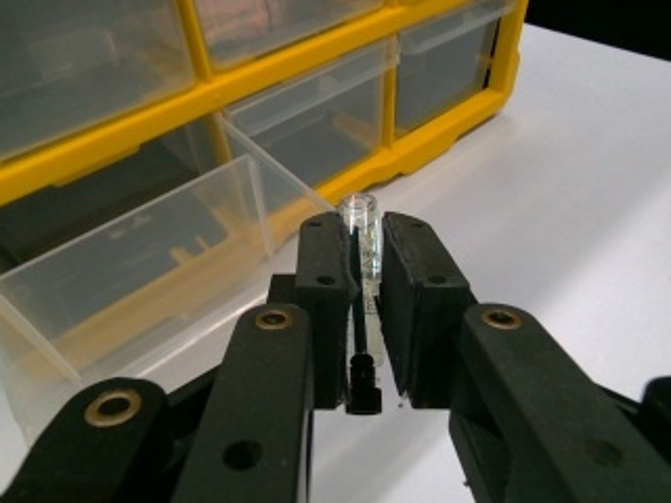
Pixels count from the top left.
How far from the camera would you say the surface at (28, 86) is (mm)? About 163 mm from the camera.
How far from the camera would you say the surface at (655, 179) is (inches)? 12.9 in from the camera.
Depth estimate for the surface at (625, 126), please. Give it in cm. It's 37.5 cm away.
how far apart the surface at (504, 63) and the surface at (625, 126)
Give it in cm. Just about 11.7 cm.
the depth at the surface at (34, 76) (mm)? That's 163 mm.
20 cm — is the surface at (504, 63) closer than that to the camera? no
